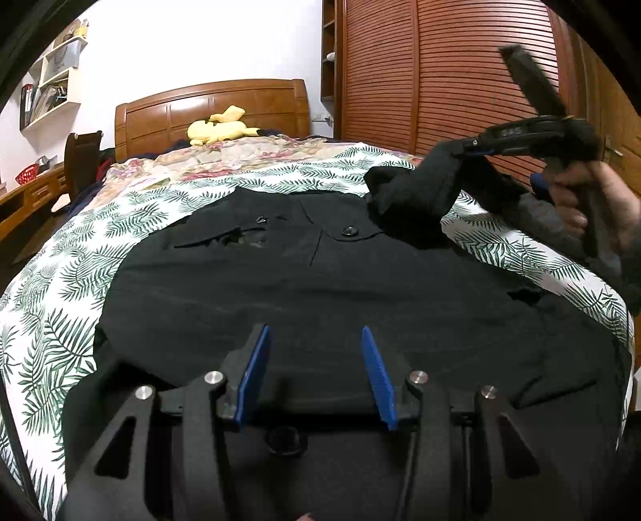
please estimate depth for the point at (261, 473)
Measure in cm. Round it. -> around 9 cm
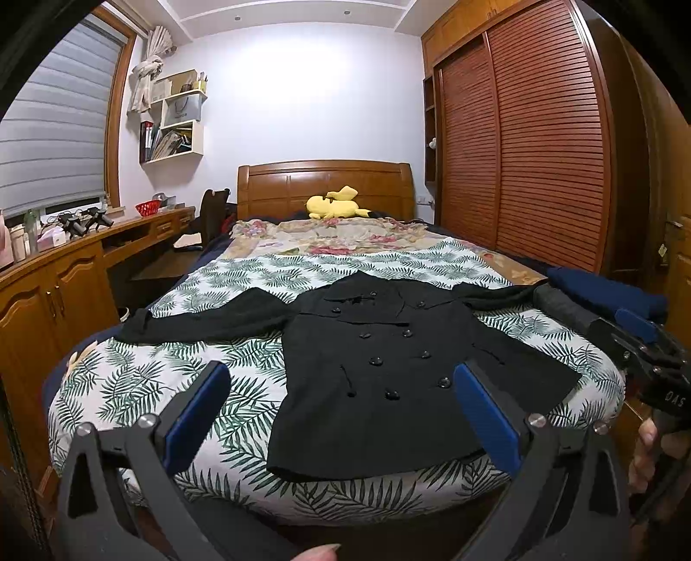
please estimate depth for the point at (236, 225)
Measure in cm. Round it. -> around 167 cm
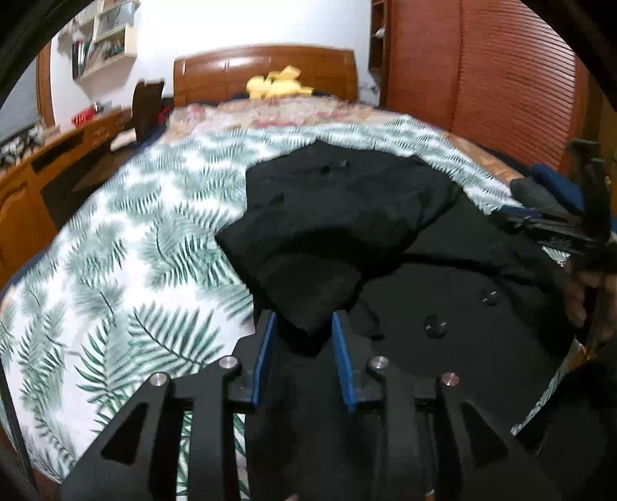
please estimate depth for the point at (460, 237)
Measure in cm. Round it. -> around 29 cm
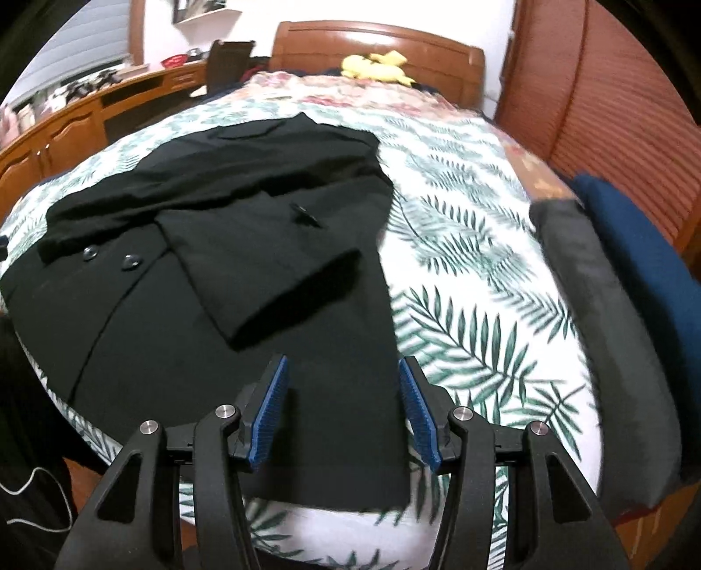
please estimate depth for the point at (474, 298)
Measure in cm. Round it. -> around 22 cm
